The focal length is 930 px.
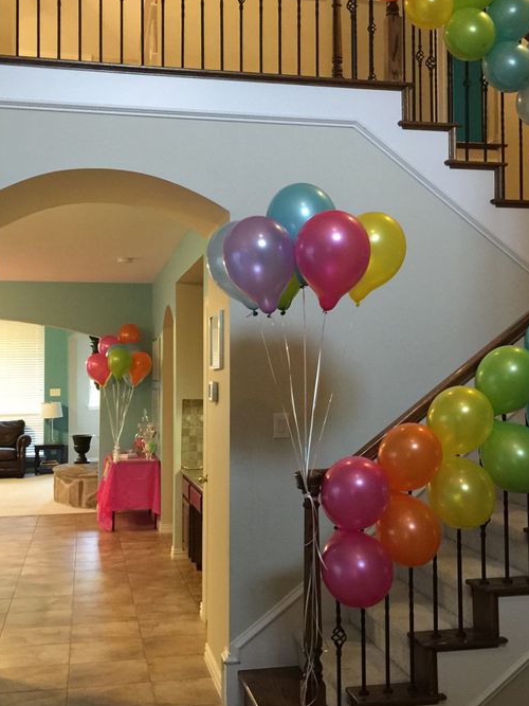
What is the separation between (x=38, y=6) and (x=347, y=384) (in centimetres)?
244

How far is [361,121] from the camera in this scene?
15.7 feet

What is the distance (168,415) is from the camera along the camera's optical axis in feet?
33.2

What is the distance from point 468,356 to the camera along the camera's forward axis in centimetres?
488

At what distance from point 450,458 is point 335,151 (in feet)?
6.67

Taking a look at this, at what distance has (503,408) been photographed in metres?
3.39

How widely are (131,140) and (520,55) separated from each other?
6.31ft

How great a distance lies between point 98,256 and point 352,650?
6.34 m

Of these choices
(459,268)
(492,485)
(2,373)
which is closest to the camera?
(492,485)

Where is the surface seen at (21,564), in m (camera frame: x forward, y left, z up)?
(8.39, 2.17, -1.89)

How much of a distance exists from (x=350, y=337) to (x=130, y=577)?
393 cm

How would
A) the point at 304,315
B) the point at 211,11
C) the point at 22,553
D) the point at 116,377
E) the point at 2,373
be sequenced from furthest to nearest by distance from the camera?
1. the point at 2,373
2. the point at 116,377
3. the point at 22,553
4. the point at 211,11
5. the point at 304,315

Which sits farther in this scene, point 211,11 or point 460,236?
point 211,11

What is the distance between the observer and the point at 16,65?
443 centimetres

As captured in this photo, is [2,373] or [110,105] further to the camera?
[2,373]

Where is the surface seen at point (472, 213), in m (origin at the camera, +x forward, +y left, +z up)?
(4.90, -1.11, 0.75)

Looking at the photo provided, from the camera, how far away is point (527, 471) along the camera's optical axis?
3301mm

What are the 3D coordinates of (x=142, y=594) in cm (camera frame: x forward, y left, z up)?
(717, 93, -185)

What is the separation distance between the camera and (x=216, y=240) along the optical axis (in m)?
3.49

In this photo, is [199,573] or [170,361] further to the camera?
[170,361]

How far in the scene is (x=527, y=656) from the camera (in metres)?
3.65

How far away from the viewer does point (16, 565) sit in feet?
27.4

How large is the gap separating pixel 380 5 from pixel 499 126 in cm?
211
